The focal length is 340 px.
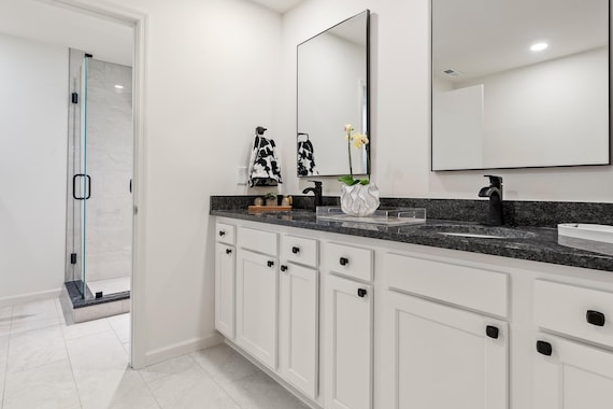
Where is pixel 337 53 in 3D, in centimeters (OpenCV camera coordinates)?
(20, -98, 222)

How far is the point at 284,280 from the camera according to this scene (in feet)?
5.44

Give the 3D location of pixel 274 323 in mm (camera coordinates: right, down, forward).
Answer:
(-158, 596, 1718)

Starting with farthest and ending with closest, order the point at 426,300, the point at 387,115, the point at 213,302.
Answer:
1. the point at 213,302
2. the point at 387,115
3. the point at 426,300

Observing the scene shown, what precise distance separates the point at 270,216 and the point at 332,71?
3.62 ft

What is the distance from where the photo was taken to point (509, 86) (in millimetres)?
1461

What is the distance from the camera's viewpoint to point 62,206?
3.37 m

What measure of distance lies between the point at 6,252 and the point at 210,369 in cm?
244

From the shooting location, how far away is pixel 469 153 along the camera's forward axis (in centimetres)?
159

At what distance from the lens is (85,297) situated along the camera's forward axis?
291 cm

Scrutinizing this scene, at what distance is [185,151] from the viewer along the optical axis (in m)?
2.23

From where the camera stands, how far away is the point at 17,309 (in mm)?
3018

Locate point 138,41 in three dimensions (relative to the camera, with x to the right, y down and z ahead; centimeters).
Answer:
(-100, -97, 207)

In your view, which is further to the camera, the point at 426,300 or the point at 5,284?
the point at 5,284

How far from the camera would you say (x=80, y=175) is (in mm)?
3386

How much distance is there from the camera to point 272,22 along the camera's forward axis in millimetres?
2666

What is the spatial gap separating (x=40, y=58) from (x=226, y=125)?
7.31ft

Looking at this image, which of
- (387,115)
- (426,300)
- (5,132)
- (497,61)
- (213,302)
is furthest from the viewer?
(5,132)

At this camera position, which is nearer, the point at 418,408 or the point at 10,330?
the point at 418,408

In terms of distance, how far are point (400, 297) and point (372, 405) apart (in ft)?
1.44

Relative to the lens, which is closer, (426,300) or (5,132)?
(426,300)

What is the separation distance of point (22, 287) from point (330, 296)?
326 centimetres

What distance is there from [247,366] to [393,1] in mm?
2264
